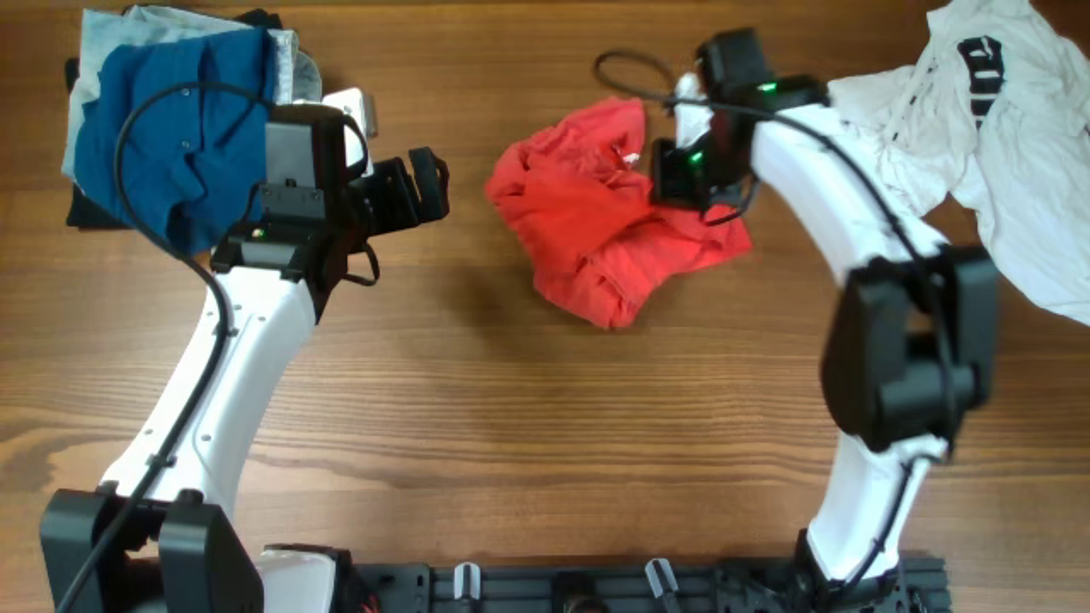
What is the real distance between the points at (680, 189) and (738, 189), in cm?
7.2
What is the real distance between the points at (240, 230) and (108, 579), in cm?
24.4
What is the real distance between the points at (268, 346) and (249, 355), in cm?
2.0
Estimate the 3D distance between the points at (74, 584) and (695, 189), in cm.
62.0
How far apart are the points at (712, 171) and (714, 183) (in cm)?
1.8
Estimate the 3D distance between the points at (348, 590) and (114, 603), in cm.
28.3
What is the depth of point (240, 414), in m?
0.47
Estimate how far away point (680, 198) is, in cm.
80.1
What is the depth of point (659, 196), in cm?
79.8
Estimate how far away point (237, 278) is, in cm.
53.0
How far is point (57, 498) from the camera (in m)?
0.41
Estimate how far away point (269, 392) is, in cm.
51.6
